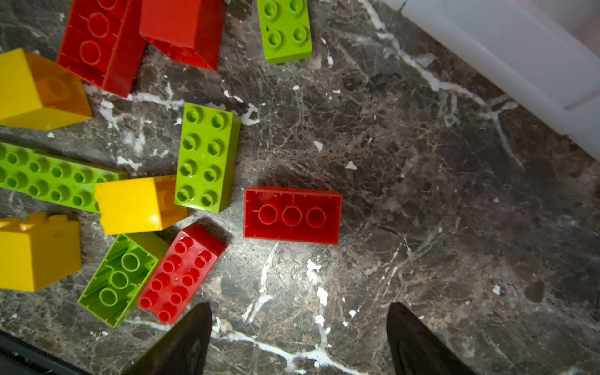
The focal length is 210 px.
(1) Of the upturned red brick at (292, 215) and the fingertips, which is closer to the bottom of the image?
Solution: the fingertips
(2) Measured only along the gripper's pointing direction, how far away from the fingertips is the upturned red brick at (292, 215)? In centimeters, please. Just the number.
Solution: 6.0
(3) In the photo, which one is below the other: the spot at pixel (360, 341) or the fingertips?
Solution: the spot at pixel (360, 341)
